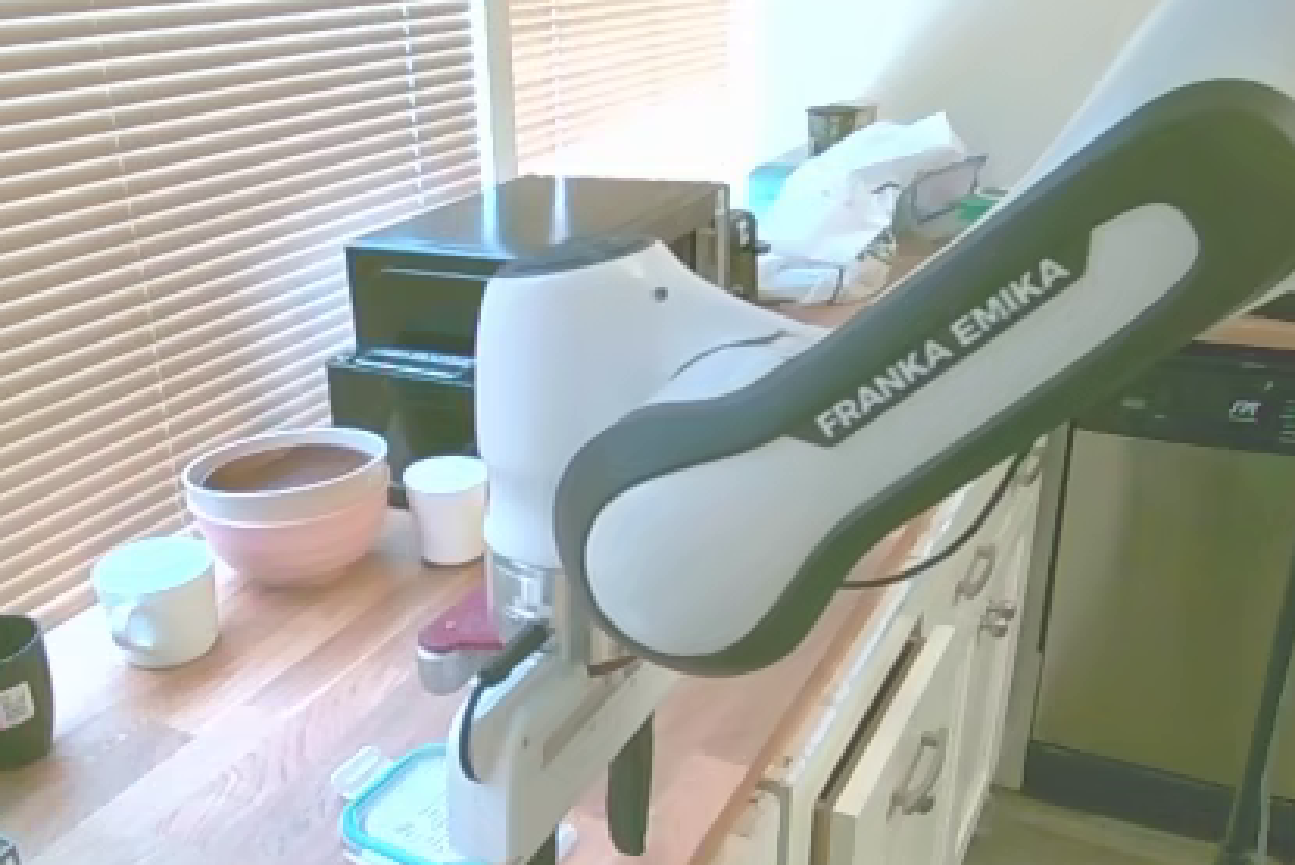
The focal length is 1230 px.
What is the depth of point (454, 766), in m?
0.53
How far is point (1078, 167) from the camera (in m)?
0.34
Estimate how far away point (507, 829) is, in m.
0.53
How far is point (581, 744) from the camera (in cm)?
57.5
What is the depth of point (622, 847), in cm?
69.1
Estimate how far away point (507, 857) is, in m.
0.54
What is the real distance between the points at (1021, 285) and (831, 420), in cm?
6.5
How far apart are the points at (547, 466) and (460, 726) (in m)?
0.11
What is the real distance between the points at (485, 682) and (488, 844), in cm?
7.6
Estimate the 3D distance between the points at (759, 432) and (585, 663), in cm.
20.1
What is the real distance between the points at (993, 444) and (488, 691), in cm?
23.3
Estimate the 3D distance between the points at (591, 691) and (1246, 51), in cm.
35.6
